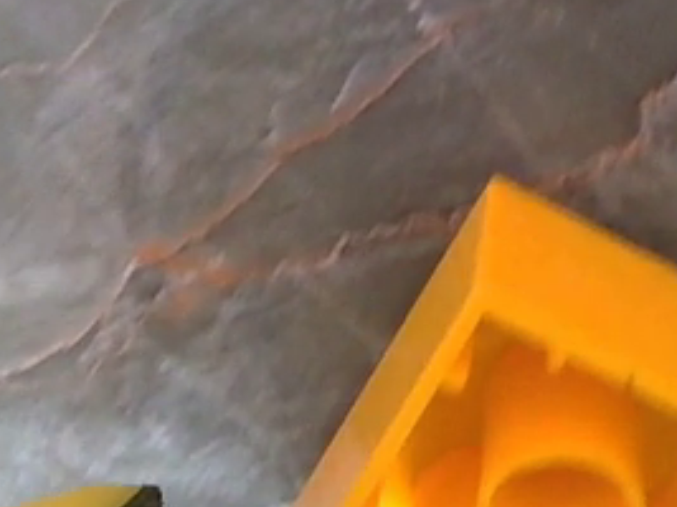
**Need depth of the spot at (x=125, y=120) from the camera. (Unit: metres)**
It's about 0.094 metres away.

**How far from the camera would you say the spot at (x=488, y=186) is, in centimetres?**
Maybe 8.5 centimetres.

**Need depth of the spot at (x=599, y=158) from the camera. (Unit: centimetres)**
It's roughly 8.6 centimetres from the lens.

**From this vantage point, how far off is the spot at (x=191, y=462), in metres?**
About 0.113 metres.

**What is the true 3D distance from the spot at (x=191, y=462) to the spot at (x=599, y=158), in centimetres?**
It comes to 5.6 centimetres.

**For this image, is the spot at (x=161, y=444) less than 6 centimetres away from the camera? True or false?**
False.

